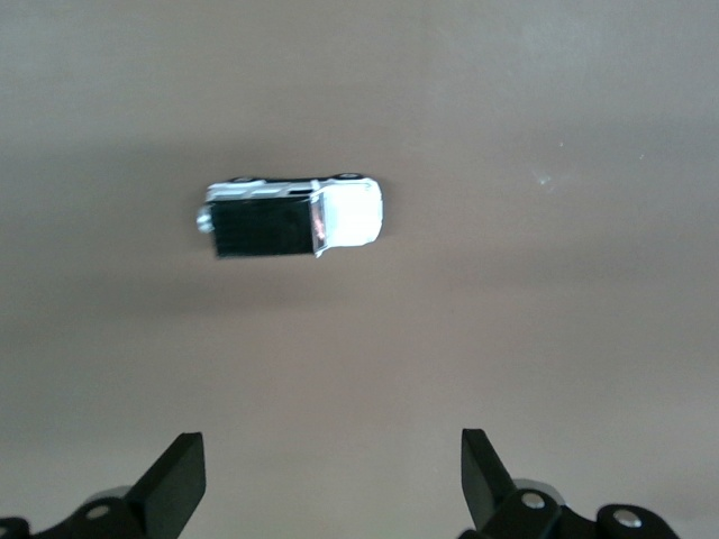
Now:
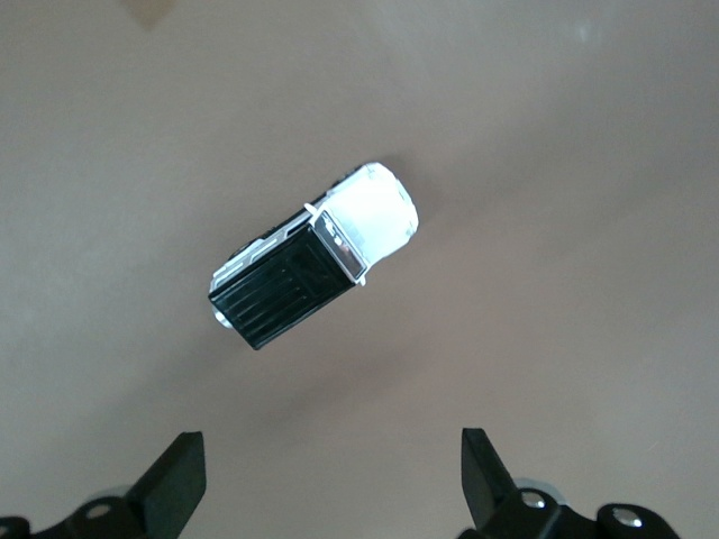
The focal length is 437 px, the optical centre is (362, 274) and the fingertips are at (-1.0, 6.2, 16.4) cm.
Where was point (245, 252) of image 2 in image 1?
[248, 184]
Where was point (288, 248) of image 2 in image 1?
[284, 203]
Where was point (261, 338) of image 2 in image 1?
[228, 252]
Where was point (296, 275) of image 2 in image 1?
[279, 224]
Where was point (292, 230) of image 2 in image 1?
[293, 192]
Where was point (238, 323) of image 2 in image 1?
[219, 232]
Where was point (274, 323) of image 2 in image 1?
[245, 247]
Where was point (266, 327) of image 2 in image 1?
[238, 246]
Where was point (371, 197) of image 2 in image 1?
[358, 201]
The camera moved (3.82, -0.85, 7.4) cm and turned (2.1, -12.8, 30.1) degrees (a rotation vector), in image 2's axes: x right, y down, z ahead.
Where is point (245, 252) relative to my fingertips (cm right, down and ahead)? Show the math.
Match in image 1: (248, 184)
Lens distortion: small
With the camera's turn undone = (248, 184) rotated by (-2.1, 12.8, -30.1) degrees = (320, 245)
Disparity in x = 320 - 245 = 75 px
Pixels from centre = 320 - 362 = -42 px
Depth = (focal length × move right - pixels from centre × move ahead) / disparity = (437 × 3.82 - (-42) × 7.4) / 75 = (1669.34 - (-310.8)) / 75 = 1980.14 / 75 = 26.4 cm
Right of the camera = (x - centre x) × depth / focal length = (245 - 362) × 26.4 / 437 = -7.1 cm
Down from the camera = (y - centre y) × depth / focal length = (252 - 274) × 26.4 / 437 = -1.3 cm
Offset = (right, down, depth) - fingertips = (-7.1, -1.3, 26.4) - (-1.0, 6.2, 16.4) = (-6.1, -7.5, 10.0) cm
Is that point where the fingertips would close? no
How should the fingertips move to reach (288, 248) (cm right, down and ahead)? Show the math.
Match in image 1: (284, 203)
Lens distortion: small
With the camera's turn undone = (284, 203) rotated by (-2.1, 12.8, -30.1) degrees = (358, 243)
Disparity in x = 358 - 288 = 70 px
Pixels from centre = 358 - 362 = -4 px
Depth = (focal length × move right - pixels from centre × move ahead) / disparity = (437 × 3.82 - (-4) × 7.4) / 70 = (1669.34 - (-29.6)) / 70 = 1698.94 / 70 = 24.3 cm
Right of the camera = (x - centre x) × depth / focal length = (288 - 362) × 24.3 / 437 = -4.1 cm
Down from the camera = (y - centre y) × depth / focal length = (248 - 274) × 24.3 / 437 = -1.4 cm
Offset = (right, down, depth) - fingertips = (-4.1, -1.4, 24.3) - (-1.0, 6.2, 16.4) = (-3.1, -7.6, 7.9) cm
Is that point where the fingertips would close? no
